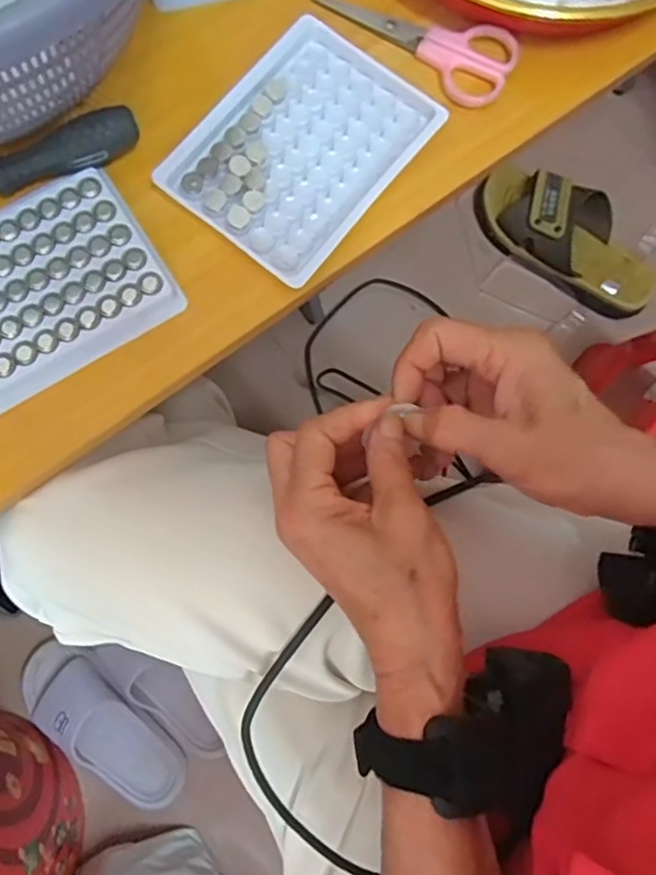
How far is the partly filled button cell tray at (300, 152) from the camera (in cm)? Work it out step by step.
Edge pixels: (375, 59), (222, 235)
Physical size ≈ 12.2 cm
Size in the image = √((375 − 222)² + (235 − 59)²) = 233 px
Focal length ≈ 640 px
Distance = focal length × physical size / size in the image = 640 × 12.2 / 233 = 33.5 cm
